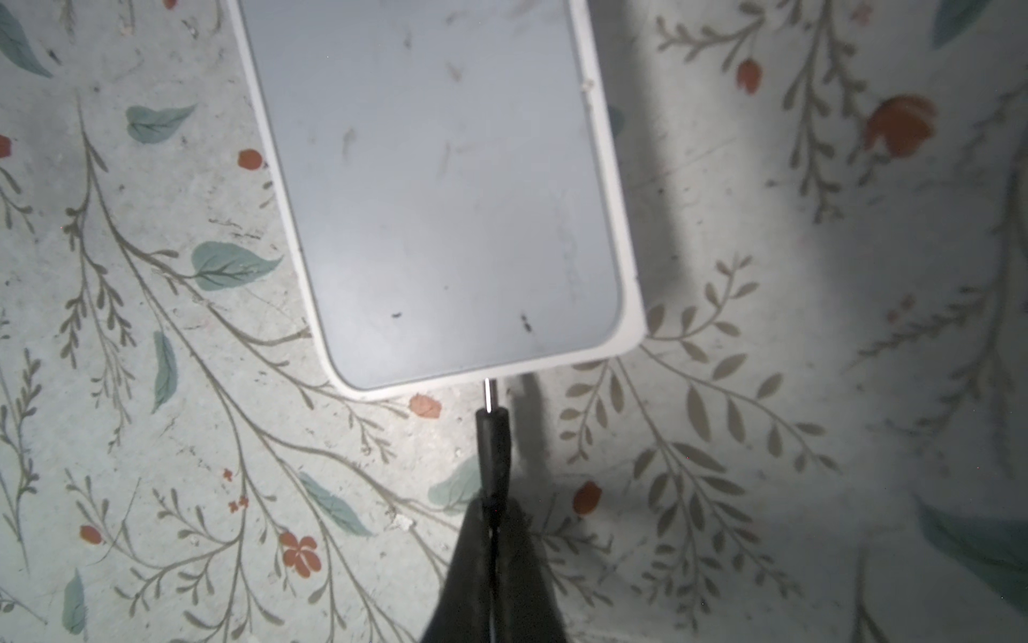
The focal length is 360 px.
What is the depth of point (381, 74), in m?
0.073
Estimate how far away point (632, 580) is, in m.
0.096
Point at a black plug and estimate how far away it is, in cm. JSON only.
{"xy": [493, 445], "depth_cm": 8.2}
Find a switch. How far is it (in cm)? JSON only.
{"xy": [445, 194], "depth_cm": 7.3}
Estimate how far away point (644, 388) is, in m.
0.089
